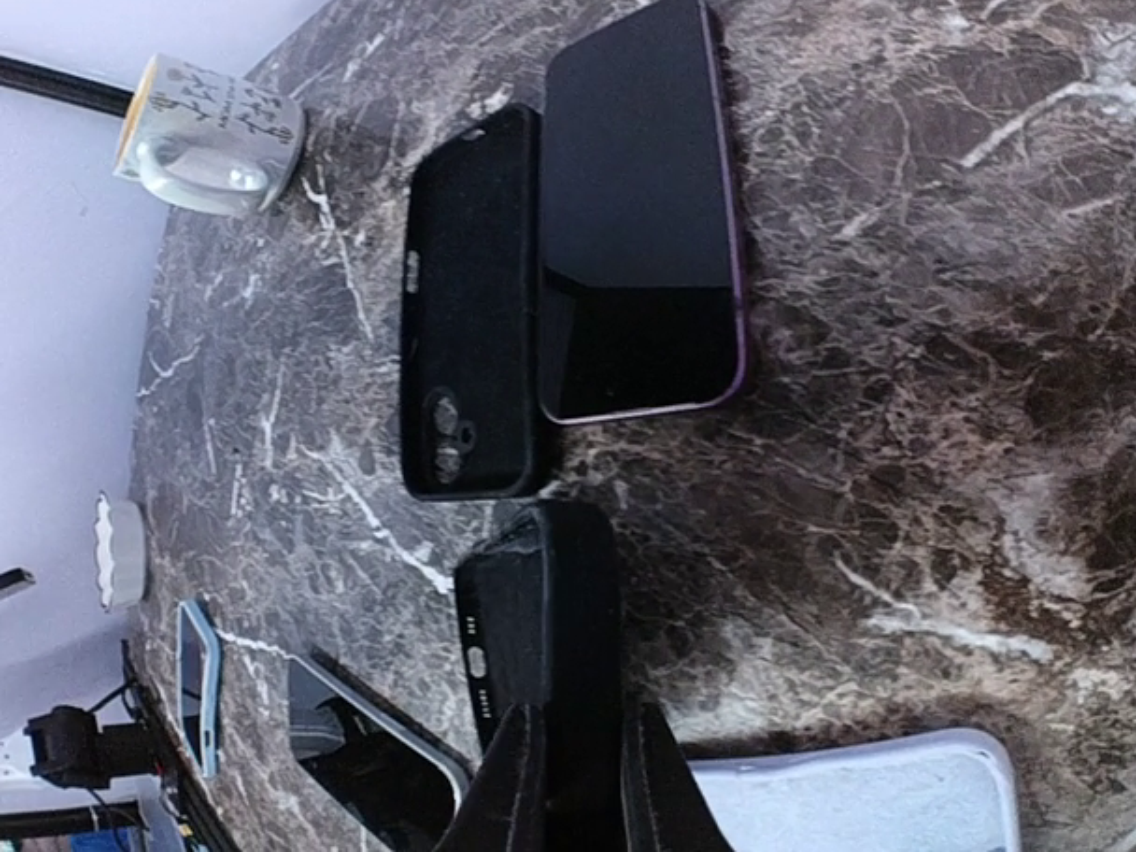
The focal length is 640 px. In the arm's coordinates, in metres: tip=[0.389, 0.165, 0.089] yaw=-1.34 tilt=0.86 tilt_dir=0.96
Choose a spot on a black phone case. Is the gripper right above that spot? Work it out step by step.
Black phone case: at (471, 423)
Where the gripper would land: (771, 638)
Offset right in the image ≈ -0.113 m
Offset up in the image ≈ 0.068 m
Image right, in the arm's axes = (cos(yaw), sin(yaw)) = (cos(-1.34), sin(-1.34)) = (0.229, -0.973)
Image up, in the arm's axes = (-sin(yaw), cos(yaw)) = (0.973, 0.229)
Move = offset right × image right + offset up × image up = -0.113 × (0.229, -0.973) + 0.068 × (0.973, 0.229) = (0.040, 0.126) m
New position = tip + move = (0.389, 0.165) + (0.040, 0.126) = (0.429, 0.291) m
Length of the move = √(0.040² + 0.126²) = 0.132 m
Lined up (within 0.02 m)? 0.132 ≥ 0.02, so no
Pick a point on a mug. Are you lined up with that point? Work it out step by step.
Mug: at (210, 141)
Where the gripper would land: (771, 638)
Offset right in the image ≈ -0.308 m
Offset up in the image ≈ 0.254 m
Image right, in the arm's axes = (cos(yaw), sin(yaw)) = (cos(-1.34), sin(-1.34)) = (0.229, -0.973)
Image up, in the arm's axes = (-sin(yaw), cos(yaw)) = (0.973, 0.229)
Move = offset right × image right + offset up × image up = -0.308 × (0.229, -0.973) + 0.254 × (0.973, 0.229) = (0.177, 0.358) m
New position = tip + move = (0.389, 0.165) + (0.177, 0.358) = (0.566, 0.523) m
Length of the move = √(0.177² + 0.358²) = 0.399 m
Lined up (within 0.02 m)? 0.399 ≥ 0.02, so no
